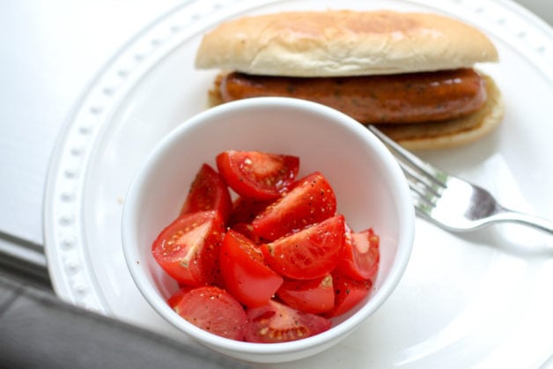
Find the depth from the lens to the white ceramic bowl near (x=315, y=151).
approx. 0.424 m
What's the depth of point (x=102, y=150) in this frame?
approx. 0.464 m
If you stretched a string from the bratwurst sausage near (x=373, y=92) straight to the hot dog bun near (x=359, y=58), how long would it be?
approx. 0.019 m
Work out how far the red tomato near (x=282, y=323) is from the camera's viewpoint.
approx. 0.374 m
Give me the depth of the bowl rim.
approx. 0.355 m
